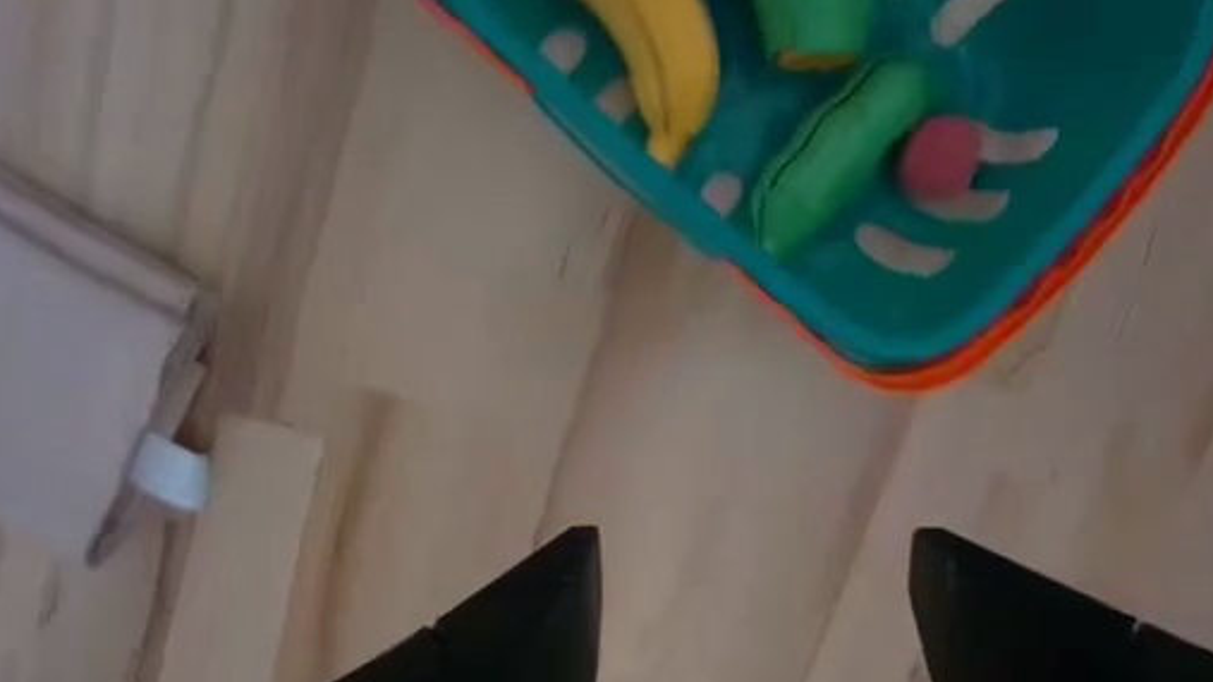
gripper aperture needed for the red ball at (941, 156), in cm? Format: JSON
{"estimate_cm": 3.0}

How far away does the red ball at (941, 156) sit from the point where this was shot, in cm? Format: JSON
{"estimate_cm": 28.9}

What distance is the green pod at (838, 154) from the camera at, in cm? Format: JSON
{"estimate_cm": 28.6}

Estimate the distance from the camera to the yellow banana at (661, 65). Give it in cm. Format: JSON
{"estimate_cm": 26.6}

